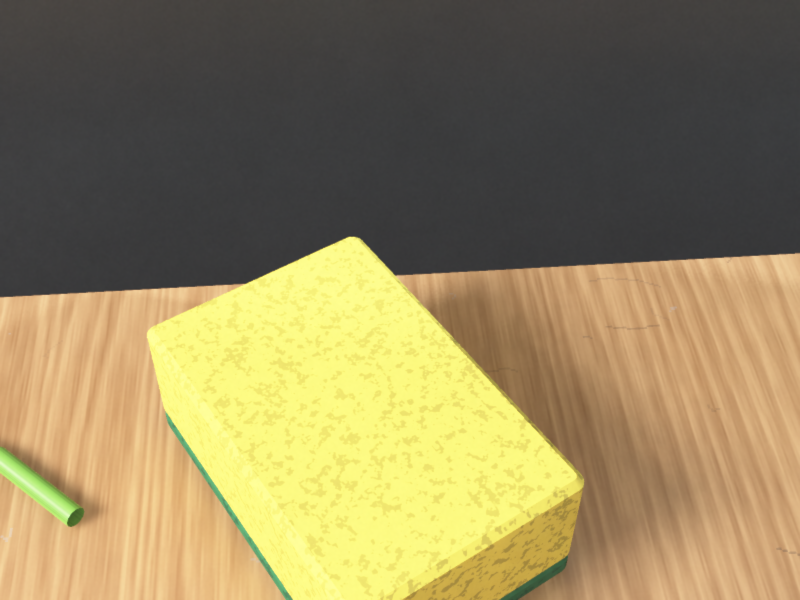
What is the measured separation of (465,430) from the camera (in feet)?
0.92

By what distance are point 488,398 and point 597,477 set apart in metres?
0.05

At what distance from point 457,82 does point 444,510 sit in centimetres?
20.7

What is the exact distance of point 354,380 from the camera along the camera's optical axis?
0.952ft

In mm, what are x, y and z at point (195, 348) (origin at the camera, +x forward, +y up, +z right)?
(297, -13, -53)

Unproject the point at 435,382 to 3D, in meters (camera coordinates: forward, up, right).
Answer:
(0.290, -0.021, 0.009)

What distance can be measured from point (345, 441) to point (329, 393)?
0.01 m

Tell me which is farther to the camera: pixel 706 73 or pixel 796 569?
pixel 706 73

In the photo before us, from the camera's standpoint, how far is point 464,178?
460 millimetres

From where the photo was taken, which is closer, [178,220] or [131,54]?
[131,54]

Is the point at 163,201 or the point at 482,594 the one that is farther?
the point at 163,201

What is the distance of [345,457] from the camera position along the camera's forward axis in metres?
0.27

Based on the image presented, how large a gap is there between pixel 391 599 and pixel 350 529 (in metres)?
0.02

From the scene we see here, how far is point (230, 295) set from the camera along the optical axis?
1.017 ft

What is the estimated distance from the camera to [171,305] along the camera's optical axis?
362mm

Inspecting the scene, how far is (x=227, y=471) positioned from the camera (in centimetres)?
28.7

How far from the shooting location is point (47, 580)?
0.30m
